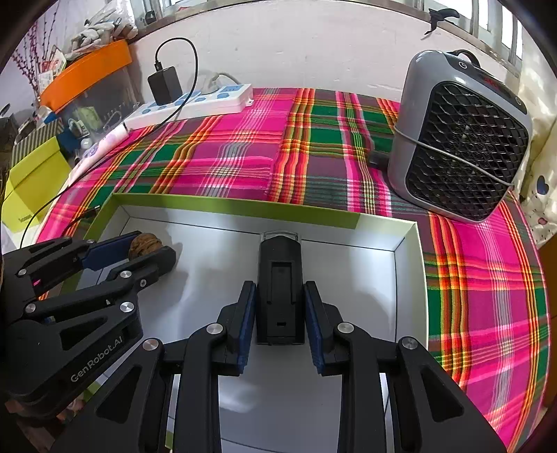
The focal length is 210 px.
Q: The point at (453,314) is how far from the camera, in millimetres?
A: 105
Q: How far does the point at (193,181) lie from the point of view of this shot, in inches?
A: 7.6
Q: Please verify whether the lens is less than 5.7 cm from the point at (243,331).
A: No.
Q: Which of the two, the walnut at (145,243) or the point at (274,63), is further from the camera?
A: point at (274,63)
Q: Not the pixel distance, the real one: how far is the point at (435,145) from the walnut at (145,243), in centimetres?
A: 21.0
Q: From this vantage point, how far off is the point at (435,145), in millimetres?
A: 105
